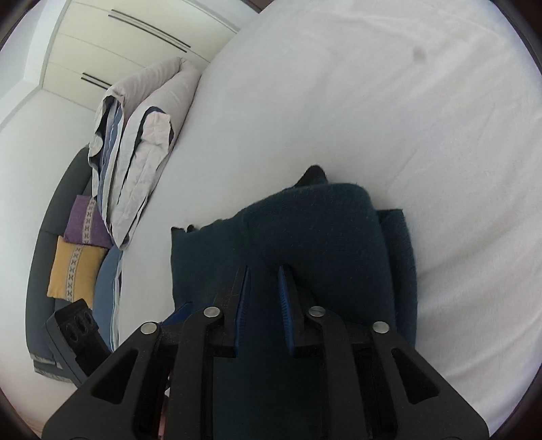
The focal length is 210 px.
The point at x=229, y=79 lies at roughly 52.0 centimeters from the camera.
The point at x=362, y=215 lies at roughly 9.9 centimeters from the camera.
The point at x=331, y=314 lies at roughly 7.6 centimeters from the camera.
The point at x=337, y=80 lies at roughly 19.5 centimeters from the camera.
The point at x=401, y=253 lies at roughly 9.3 centimeters from the camera.
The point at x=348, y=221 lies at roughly 10.3 centimeters from the camera.
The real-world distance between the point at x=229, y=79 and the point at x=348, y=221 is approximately 61.5 centimeters.
